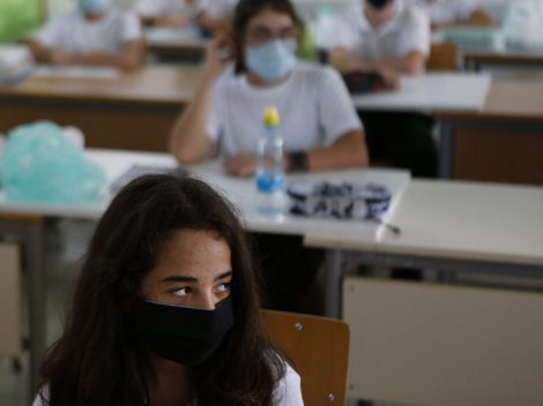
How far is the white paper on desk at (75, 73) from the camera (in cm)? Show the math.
Edge pixels: (32, 70), (121, 73)
Real span ≈ 39.5 cm
Span in the image = √((121 − 32)² + (73 − 70)²) = 89 px
Focal length ≈ 1100 px
Depth = focal length × real span ÷ span in the image = 1100 × 39.5 ÷ 89 = 488.2 cm
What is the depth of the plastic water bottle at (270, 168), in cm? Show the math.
Edge pixels: (267, 106), (272, 216)
Real span ≈ 29.6 cm
Span in the image = √((272 − 267)² + (216 − 106)²) = 110 px
Depth = focal length × real span ÷ span in the image = 1100 × 29.6 ÷ 110 = 296.0 cm
